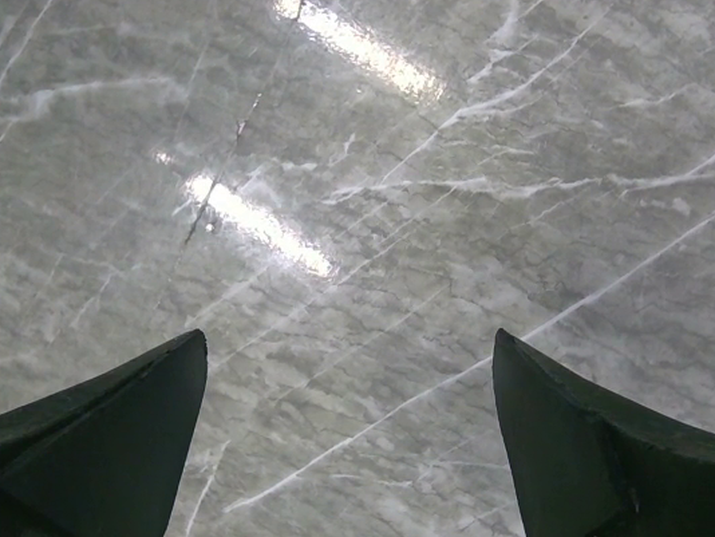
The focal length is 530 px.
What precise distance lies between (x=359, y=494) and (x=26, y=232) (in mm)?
252

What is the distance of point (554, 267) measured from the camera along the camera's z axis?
0.249 metres

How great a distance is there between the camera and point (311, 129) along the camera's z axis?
0.264 metres

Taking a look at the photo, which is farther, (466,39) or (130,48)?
(130,48)

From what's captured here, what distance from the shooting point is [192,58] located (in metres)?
0.272

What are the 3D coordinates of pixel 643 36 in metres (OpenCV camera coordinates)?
(0.122, -0.099, 0.222)

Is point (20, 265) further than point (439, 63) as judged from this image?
Yes

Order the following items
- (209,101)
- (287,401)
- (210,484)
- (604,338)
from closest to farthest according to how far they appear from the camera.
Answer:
(604,338)
(209,101)
(287,401)
(210,484)

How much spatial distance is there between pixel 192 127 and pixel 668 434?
262mm

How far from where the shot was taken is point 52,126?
29.9cm

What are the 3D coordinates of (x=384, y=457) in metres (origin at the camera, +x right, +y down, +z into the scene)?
(0.015, 0.104, 0.288)

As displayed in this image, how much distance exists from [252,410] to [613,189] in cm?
22.2

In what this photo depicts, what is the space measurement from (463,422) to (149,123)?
0.758ft

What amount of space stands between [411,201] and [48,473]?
20.5 cm

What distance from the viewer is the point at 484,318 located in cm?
26.1

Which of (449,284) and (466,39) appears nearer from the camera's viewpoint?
(466,39)

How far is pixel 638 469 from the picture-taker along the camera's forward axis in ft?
0.224

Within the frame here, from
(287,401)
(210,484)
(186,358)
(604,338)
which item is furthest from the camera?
(210,484)

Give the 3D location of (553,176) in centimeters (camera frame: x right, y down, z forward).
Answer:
(9.0, -4.2, 24.1)

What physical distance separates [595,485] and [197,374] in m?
0.103

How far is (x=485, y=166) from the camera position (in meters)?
0.248

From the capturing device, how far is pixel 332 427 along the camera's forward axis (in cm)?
29.2

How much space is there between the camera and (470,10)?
0.237 metres
